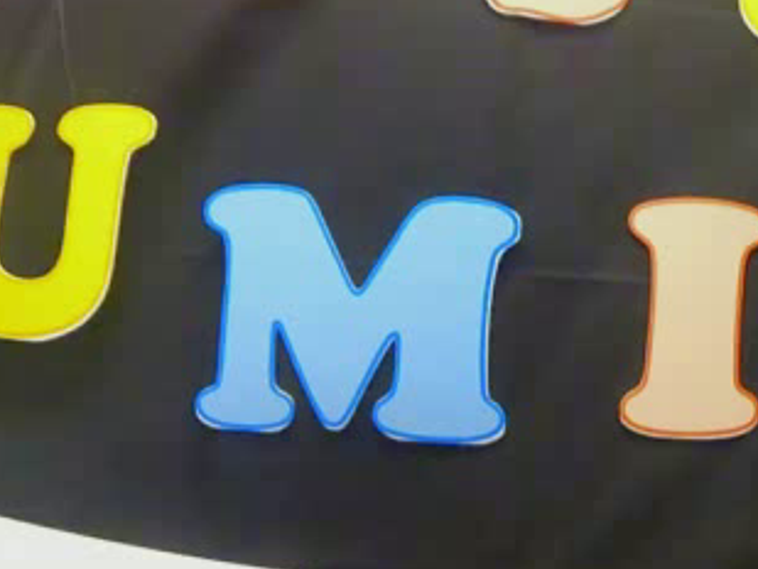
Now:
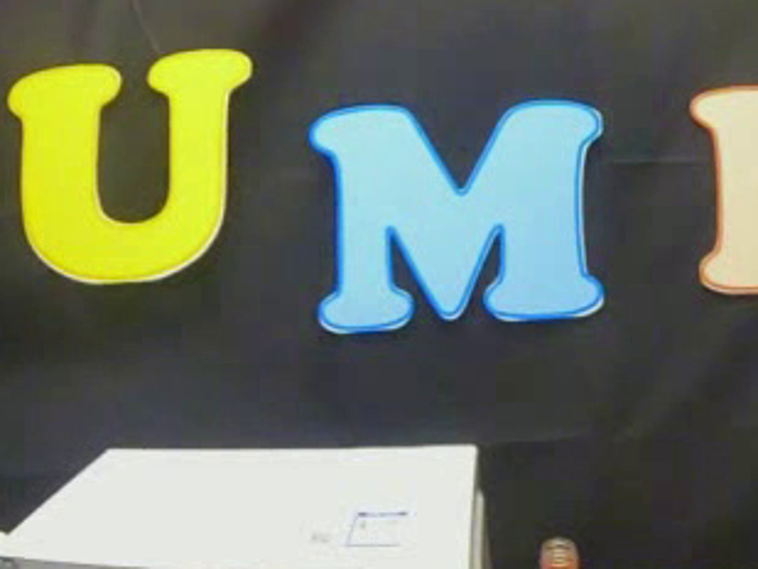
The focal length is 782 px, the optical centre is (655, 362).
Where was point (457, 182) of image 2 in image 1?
[354, 279]
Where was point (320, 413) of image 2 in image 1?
[186, 509]
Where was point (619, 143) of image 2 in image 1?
[540, 252]
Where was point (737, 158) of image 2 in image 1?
[675, 280]
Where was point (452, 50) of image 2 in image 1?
[368, 129]
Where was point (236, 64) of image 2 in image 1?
[142, 124]
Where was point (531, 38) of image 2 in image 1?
[456, 122]
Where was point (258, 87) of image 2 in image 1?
[162, 150]
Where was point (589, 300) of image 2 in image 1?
[489, 427]
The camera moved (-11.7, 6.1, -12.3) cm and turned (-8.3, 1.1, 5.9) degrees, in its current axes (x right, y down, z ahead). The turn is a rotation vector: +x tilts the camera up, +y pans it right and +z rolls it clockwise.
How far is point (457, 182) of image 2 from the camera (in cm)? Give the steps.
Match in image 1: (354, 279)
Lens distortion: too large to triangulate
Depth ≈ 87.5 cm
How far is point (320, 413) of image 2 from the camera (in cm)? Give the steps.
Match in image 1: (186, 509)
Lens distortion: too large to triangulate
Depth ≈ 88.0 cm
